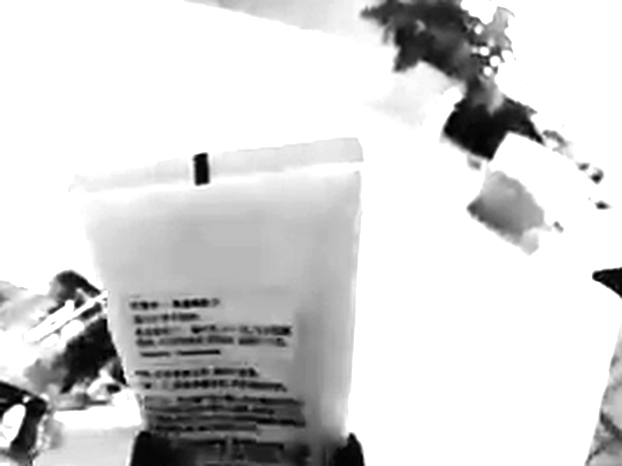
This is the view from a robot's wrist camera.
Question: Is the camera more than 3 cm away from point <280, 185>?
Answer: yes

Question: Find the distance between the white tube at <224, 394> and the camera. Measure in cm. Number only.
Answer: 9.3

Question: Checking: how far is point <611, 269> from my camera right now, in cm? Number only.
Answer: 29.0

